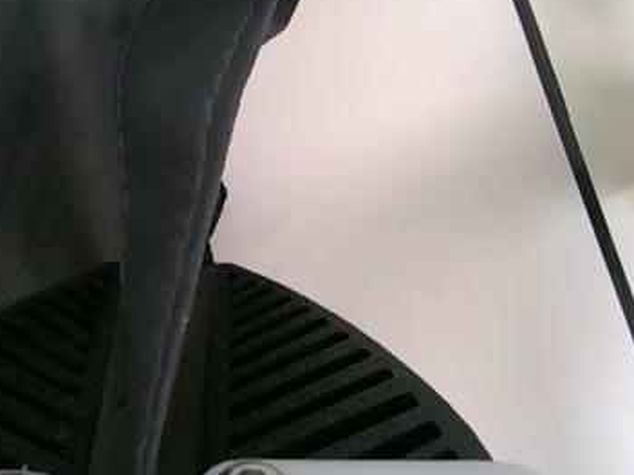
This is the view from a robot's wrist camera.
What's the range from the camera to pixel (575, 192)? The camera is 20.6 inches from pixel (575, 192).
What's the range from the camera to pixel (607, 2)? The camera is 23.4 inches from pixel (607, 2).
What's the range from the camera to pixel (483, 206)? The camera is 18.2 inches from pixel (483, 206).
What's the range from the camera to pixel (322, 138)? The camera is 15.6 inches from pixel (322, 138).
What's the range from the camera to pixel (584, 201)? The camera is 20.7 inches from pixel (584, 201).
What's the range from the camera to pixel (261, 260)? The camera is 14.2 inches from pixel (261, 260).
